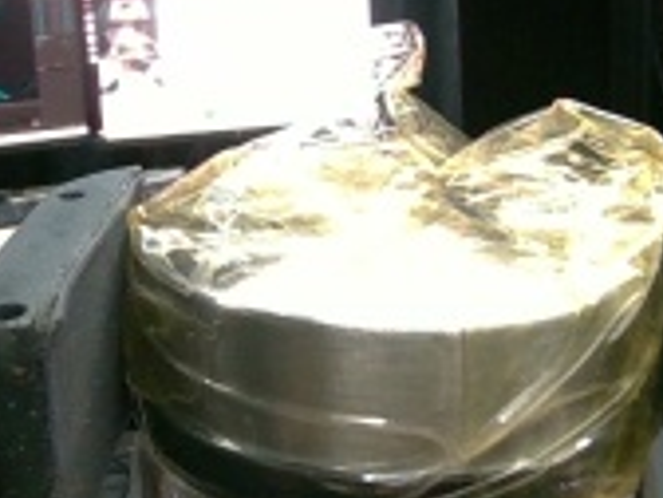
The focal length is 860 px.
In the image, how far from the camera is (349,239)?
8.6cm

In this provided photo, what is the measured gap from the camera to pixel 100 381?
0.087 meters

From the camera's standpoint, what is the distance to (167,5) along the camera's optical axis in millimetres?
1947

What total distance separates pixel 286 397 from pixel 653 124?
4.588 ft

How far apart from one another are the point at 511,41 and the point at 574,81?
0.403 ft

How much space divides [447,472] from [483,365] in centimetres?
1.0

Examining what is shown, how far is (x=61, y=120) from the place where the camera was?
1.922 meters

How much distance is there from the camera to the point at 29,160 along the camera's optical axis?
199.8 centimetres

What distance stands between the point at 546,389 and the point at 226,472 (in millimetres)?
30

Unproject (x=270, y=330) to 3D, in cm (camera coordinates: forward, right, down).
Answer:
(7.6, -0.5, 0.7)

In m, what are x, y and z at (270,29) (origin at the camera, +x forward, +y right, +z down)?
(1.986, -0.145, -0.517)

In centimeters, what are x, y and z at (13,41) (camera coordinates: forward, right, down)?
(183.3, -70.1, -45.7)

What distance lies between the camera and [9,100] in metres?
1.845

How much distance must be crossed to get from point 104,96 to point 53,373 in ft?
6.596

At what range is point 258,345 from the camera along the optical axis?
7.7 centimetres

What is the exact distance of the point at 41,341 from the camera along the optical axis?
7.3cm

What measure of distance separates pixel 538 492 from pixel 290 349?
0.026 m

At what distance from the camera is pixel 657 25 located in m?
1.326
